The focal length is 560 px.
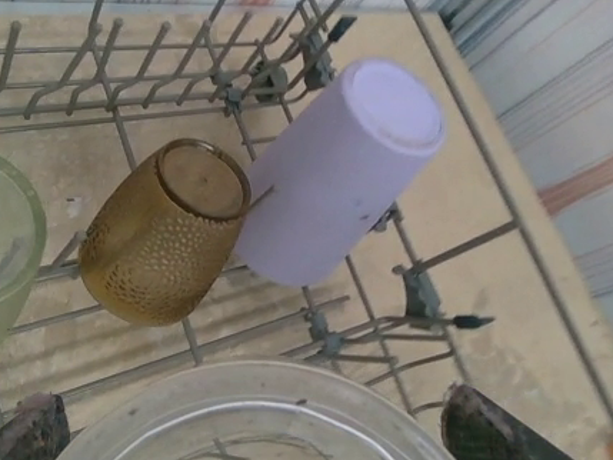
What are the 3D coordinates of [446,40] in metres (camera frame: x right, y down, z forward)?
(0.161, -0.219, 0.661)

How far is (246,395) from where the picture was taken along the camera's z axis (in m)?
0.091

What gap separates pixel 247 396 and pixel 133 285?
0.184 metres

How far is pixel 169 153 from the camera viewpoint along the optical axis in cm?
25.3

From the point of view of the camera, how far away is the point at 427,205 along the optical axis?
1.738 feet

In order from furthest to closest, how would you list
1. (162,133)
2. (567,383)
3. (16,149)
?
1. (567,383)
2. (162,133)
3. (16,149)

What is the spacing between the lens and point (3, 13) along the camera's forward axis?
1.255 ft

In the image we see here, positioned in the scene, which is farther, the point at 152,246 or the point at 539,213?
the point at 539,213

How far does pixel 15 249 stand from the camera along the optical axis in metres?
0.171

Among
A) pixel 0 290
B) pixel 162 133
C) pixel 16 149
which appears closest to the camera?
pixel 0 290

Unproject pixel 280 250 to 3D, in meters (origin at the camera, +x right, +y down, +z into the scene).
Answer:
(-0.015, 0.012, 0.324)

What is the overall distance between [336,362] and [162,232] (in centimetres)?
17.2

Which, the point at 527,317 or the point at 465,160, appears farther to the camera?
the point at 465,160

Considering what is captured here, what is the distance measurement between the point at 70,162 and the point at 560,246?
499mm

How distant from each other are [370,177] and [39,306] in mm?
204

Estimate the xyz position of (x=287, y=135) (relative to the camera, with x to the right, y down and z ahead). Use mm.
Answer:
(-10, -51, 301)

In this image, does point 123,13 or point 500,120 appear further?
point 500,120

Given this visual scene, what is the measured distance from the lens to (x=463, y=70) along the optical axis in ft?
2.145

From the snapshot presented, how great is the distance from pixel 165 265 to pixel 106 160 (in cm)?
15.2

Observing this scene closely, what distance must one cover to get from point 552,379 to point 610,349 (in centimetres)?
10.6

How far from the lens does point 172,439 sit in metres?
0.087

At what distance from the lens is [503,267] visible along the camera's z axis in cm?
55.0

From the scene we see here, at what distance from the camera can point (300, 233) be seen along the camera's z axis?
0.311m
